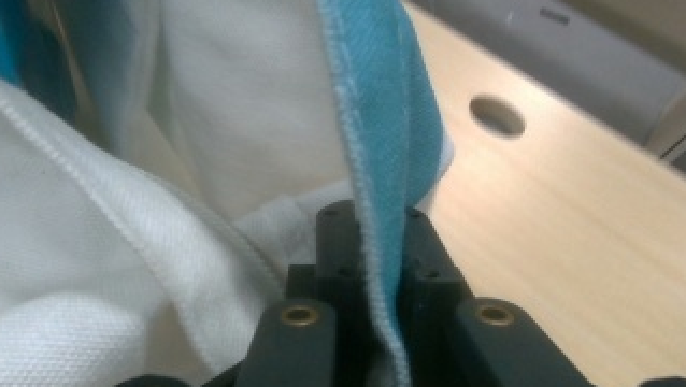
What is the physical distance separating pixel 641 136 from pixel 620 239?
1.726m

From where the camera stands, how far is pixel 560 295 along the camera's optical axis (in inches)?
11.45

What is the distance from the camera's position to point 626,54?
2.185 metres

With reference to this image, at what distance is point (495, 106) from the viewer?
0.406m

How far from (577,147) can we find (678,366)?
0.605 feet

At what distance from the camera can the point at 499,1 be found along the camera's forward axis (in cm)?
218.4

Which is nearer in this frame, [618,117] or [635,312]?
[635,312]

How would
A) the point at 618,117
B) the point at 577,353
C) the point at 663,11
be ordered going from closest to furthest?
the point at 577,353 → the point at 663,11 → the point at 618,117

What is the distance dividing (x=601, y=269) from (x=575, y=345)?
6.8 cm

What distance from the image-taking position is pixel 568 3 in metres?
1.439

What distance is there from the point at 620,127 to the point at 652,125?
17.8 centimetres

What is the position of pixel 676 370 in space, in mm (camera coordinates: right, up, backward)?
(194, -103, -275)

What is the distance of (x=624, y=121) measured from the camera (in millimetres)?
1818

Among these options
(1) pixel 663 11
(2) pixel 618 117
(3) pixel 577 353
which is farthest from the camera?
(2) pixel 618 117

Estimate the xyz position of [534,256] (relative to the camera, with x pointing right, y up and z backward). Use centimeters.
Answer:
(12.4, -4.1, -30.7)

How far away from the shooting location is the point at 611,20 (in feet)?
4.587

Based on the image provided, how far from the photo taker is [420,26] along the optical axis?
0.457 metres

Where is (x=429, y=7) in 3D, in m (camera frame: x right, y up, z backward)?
(0.351, 0.764, -1.960)

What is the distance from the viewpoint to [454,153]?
1.158 ft

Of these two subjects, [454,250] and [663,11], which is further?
[663,11]

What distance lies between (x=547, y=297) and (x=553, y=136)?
165mm

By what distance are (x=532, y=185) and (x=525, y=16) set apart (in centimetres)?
208.1

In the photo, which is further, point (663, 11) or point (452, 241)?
point (663, 11)
